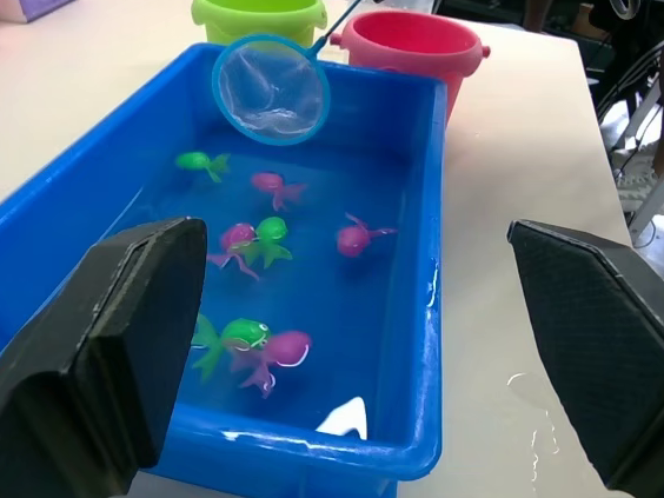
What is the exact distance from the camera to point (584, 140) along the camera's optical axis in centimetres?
43.9

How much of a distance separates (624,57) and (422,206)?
1450mm

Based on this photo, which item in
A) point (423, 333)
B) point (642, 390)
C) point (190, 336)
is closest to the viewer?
point (642, 390)

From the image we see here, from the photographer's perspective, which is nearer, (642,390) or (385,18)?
(642,390)

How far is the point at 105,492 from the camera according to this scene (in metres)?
0.064

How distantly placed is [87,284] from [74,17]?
0.652 meters

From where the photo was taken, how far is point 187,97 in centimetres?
30.4

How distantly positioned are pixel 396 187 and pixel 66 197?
0.198 metres

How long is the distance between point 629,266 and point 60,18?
690 millimetres

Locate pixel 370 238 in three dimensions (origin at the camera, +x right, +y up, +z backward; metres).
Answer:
(0.022, 0.006, -0.274)

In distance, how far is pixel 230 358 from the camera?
20.3 centimetres

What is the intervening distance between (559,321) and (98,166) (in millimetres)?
232

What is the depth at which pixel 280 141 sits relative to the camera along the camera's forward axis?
0.290 meters

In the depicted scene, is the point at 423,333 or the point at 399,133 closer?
the point at 423,333

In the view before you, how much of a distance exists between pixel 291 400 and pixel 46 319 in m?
0.146

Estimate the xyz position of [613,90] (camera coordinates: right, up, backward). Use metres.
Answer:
(0.850, 0.479, -1.375)

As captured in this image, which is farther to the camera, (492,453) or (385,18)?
(385,18)

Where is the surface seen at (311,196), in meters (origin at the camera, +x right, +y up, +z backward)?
(-0.014, 0.034, -0.300)

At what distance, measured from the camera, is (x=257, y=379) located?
197mm

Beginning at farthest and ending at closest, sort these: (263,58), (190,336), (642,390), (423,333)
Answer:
(263,58) → (423,333) → (190,336) → (642,390)

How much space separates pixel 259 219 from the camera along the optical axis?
0.920 ft

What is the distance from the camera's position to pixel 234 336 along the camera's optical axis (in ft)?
0.664

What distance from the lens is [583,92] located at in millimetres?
524
